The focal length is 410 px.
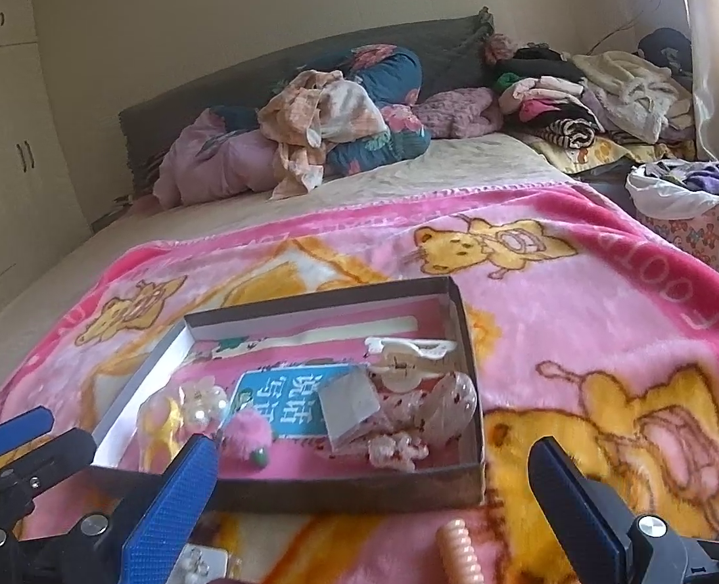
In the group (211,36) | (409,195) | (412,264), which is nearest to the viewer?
(412,264)

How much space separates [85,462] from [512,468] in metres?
0.238

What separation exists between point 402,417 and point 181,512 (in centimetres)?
18.0

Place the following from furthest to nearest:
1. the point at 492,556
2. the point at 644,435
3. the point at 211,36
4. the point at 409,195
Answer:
the point at 211,36 > the point at 409,195 > the point at 644,435 > the point at 492,556

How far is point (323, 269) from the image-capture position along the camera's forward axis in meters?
0.560

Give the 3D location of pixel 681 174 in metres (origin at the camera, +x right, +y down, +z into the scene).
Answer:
(1.090, -0.439, 1.014)

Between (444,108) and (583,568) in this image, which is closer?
(583,568)

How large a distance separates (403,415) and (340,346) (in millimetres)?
141

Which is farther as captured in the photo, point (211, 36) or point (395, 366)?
point (211, 36)

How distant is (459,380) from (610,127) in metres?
1.589

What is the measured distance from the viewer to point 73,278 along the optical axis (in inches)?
40.78

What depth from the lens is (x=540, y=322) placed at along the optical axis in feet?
1.128

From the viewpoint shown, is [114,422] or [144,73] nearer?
[114,422]

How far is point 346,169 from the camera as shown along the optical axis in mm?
1212

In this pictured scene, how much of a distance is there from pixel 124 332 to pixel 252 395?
1.079ft

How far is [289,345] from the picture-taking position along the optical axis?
397mm

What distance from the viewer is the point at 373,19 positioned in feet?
6.137

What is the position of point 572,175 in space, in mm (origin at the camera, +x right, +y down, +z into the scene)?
(778, -451, 1307)

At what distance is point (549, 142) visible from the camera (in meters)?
1.348

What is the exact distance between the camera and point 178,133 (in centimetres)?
201.3

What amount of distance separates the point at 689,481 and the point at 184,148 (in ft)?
6.666

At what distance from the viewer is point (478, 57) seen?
67.32 inches

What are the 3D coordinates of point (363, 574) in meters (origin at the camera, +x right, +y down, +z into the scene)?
(0.001, 0.151, 0.179)
